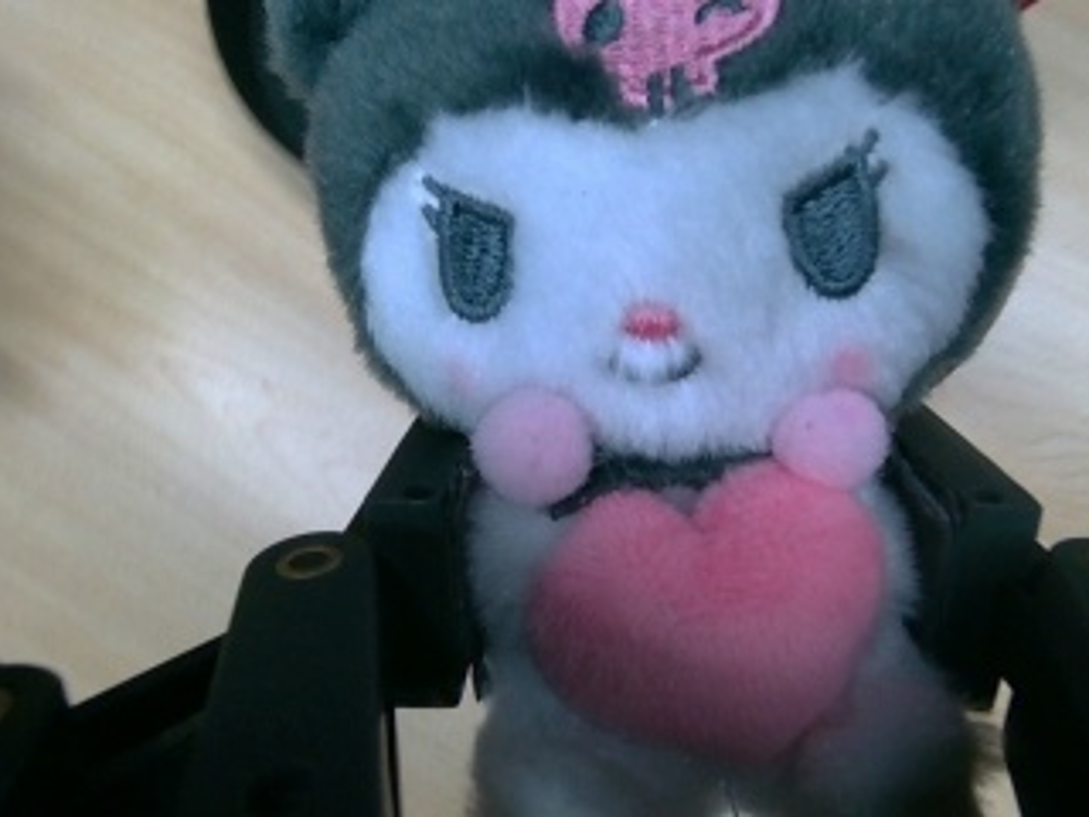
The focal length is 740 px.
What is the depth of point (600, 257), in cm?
6.4
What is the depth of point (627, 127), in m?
0.06
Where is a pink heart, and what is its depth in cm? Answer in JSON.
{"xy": [702, 614], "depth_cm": 6.3}
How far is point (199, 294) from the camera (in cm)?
28.3
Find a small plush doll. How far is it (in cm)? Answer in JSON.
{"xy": [675, 202], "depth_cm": 6.2}
